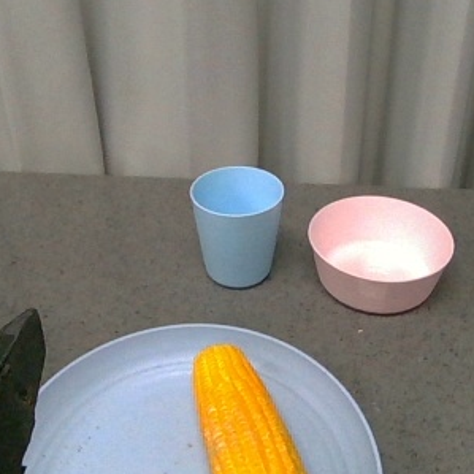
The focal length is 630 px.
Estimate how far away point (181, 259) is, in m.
0.58
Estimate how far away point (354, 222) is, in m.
0.58
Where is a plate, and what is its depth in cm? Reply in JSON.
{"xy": [113, 463], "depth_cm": 39.2}
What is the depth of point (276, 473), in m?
0.33
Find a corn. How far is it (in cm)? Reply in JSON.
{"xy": [257, 452], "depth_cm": 34.4}
